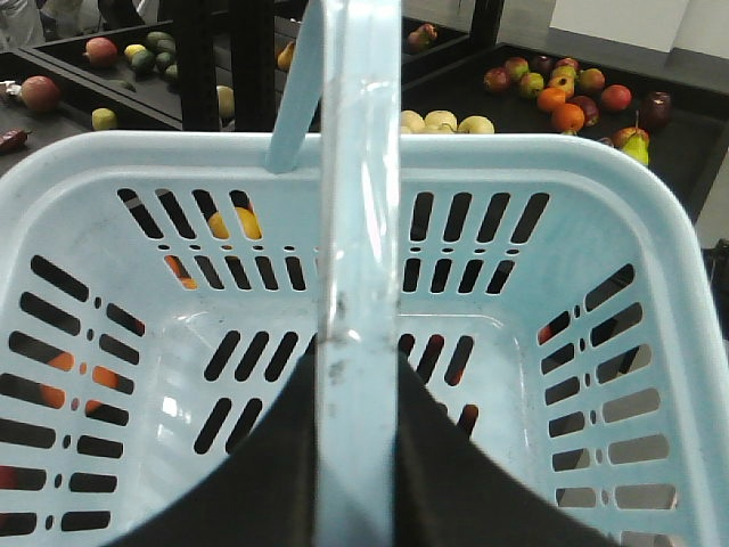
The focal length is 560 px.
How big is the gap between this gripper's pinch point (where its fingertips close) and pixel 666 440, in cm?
14.2

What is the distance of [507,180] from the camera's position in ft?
0.771

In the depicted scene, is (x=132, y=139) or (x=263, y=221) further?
(x=263, y=221)

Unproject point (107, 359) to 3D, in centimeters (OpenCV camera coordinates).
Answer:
(-12.7, 5.7, 29.3)

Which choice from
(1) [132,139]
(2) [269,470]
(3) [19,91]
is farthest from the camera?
(3) [19,91]

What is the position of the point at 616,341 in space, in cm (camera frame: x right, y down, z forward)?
(11.1, 3.9, 23.8)

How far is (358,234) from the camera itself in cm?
9.6

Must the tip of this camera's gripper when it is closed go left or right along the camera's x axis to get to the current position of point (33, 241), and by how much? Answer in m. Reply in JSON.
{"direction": "left", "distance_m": 0.131}

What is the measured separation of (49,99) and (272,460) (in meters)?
1.506

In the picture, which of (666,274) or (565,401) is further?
(565,401)

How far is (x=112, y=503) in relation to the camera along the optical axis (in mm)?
285

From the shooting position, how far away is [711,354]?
18.9 centimetres

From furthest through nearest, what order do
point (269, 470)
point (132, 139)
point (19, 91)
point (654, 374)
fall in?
point (19, 91) → point (132, 139) → point (654, 374) → point (269, 470)

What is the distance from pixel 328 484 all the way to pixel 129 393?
27.8 cm

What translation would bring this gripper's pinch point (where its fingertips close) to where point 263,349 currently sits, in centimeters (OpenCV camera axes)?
(-5.4, 3.0, 21.7)

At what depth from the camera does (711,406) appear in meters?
0.185

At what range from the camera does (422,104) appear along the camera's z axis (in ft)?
4.696

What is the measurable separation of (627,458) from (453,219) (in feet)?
0.424

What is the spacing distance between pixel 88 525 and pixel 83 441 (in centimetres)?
3.9

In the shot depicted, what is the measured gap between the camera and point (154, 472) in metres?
0.307

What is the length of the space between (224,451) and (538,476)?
0.166 m

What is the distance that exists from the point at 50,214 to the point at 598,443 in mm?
250

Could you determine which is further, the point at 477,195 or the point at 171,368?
the point at 171,368

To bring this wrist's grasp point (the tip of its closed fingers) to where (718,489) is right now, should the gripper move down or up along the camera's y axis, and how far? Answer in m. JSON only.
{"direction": "down", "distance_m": 0.046}

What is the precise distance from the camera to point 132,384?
31.9 cm

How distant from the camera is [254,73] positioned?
3.568ft

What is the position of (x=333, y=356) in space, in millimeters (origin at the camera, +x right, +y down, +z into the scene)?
(-3, 15, 81)
